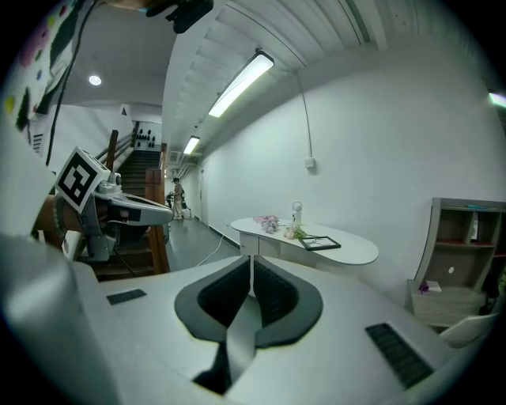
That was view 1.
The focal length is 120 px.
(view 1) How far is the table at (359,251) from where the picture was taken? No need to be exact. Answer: 0.5 m
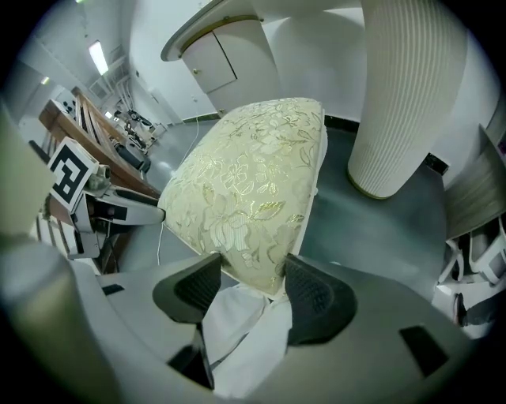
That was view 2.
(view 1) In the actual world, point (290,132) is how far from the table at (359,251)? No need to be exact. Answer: 1.3 m
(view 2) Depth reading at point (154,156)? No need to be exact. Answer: 2.1 m
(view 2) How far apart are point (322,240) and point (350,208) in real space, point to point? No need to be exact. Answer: 0.2 m
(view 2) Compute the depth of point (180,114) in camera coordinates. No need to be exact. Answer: 2.2 m
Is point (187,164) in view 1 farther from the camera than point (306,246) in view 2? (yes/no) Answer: yes
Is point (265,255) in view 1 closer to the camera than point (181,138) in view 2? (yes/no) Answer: yes
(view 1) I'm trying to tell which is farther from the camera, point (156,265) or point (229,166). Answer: point (229,166)
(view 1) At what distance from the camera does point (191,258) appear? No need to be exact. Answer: 1.8 m
